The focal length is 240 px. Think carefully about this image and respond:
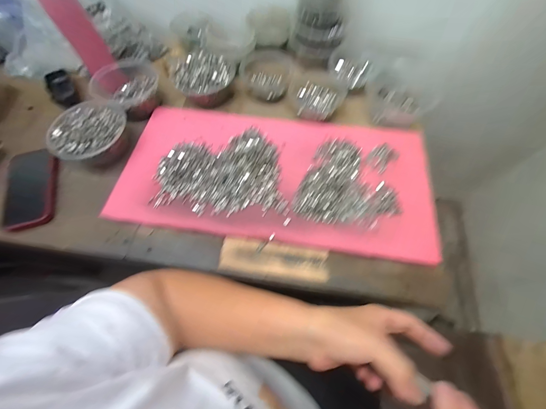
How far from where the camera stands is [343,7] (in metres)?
0.542

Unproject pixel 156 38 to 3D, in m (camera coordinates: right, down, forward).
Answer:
(-0.324, -0.462, 0.664)

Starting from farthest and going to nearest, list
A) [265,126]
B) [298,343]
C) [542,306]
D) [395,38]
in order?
1. [542,306]
2. [395,38]
3. [265,126]
4. [298,343]

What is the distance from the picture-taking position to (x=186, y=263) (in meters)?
0.392

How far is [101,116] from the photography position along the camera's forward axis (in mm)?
451

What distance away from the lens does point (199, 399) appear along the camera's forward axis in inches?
7.82

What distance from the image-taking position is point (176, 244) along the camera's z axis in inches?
15.78

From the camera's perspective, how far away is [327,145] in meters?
0.482

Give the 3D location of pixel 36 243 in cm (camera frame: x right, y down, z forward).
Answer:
(-41.8, 6.9, 42.2)

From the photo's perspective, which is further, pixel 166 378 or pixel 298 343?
pixel 298 343

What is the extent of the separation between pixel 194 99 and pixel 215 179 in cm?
20.8

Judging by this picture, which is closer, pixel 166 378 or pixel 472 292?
pixel 166 378

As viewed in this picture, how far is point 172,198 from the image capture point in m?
0.430

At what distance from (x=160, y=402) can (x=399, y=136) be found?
1.813 ft

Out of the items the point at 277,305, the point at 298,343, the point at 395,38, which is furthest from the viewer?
the point at 395,38

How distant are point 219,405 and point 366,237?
1.017 ft

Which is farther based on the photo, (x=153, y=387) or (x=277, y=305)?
(x=277, y=305)

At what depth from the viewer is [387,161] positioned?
0.466 m

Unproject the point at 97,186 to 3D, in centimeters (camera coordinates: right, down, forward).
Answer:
(-34.3, -3.5, 46.8)

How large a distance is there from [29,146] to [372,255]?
72.9 centimetres

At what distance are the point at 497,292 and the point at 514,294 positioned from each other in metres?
0.060

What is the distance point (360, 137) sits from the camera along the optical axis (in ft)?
1.617

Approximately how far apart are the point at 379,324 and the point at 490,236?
40.53 inches
